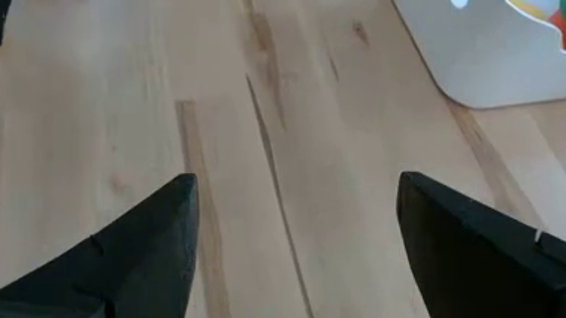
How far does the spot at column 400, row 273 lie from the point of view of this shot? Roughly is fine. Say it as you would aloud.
ten inches
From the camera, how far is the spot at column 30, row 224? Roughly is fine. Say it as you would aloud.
nine inches
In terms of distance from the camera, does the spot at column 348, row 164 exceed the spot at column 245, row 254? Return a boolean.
true
